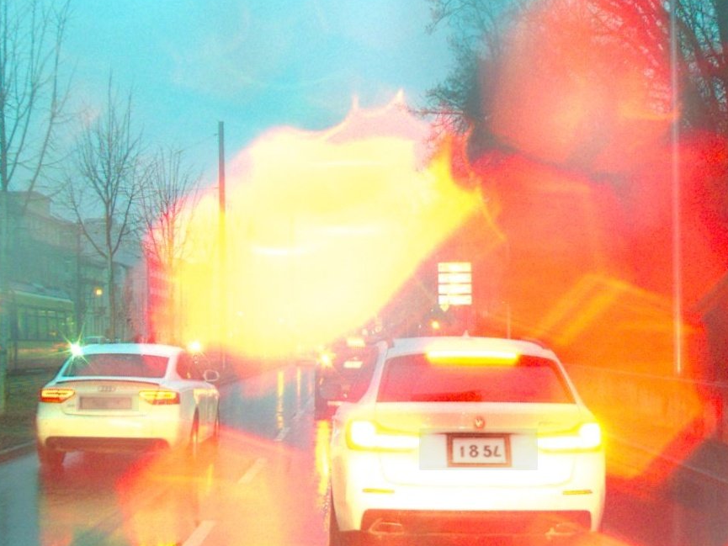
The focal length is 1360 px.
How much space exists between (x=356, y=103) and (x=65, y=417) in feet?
196

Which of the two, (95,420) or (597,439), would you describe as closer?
(597,439)

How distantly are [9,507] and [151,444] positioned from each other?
161 centimetres

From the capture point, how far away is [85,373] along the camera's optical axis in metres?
14.6

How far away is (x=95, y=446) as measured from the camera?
47.8 ft

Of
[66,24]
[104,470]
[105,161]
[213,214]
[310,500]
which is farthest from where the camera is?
[213,214]

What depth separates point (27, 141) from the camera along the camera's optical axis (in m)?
22.0

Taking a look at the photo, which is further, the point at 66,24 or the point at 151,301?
the point at 66,24

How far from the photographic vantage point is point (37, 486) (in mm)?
14418

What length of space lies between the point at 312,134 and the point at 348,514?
65959 millimetres

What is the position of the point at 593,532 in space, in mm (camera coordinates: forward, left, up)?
(8089, -1379, -1482)

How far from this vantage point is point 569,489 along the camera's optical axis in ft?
26.6

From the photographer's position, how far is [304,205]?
73.7 meters

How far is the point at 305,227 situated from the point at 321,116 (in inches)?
227

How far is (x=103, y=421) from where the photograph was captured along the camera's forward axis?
47.6 ft

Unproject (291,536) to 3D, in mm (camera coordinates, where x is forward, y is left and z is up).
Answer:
(8145, 440, -1514)

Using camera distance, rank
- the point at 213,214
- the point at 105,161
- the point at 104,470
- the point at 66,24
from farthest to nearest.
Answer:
the point at 213,214 > the point at 105,161 > the point at 66,24 > the point at 104,470

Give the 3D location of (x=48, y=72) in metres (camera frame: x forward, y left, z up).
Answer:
(22.20, 5.11, 3.08)

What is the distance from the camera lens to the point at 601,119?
31.0 metres

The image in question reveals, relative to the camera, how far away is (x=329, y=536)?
8150 mm

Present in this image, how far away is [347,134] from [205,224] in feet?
74.1

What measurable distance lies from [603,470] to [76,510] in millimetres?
7848
